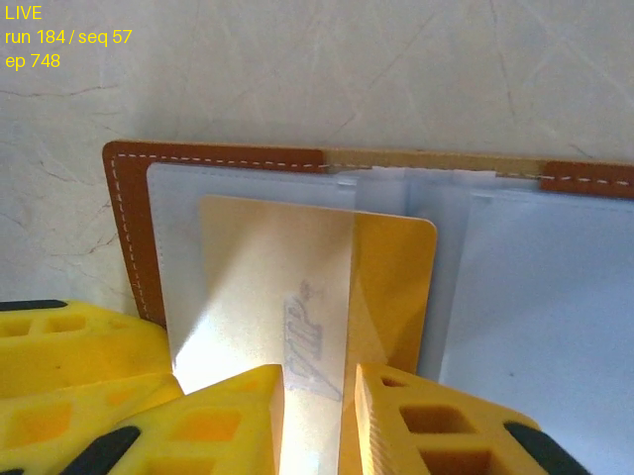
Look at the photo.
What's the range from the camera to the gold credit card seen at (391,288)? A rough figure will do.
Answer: 8 centimeters
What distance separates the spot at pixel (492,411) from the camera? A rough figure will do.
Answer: 7 centimeters
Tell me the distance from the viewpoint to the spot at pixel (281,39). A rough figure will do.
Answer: 8 centimeters
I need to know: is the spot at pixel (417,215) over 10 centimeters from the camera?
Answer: no
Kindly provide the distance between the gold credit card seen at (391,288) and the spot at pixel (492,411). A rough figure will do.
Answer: 3 centimeters
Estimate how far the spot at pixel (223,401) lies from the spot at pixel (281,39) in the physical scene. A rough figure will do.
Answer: 8 centimeters
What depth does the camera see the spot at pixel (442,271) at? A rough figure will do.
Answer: 8 centimeters
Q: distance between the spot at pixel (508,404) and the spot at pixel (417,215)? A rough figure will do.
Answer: 5 centimeters
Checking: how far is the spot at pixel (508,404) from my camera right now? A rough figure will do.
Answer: 9 centimeters
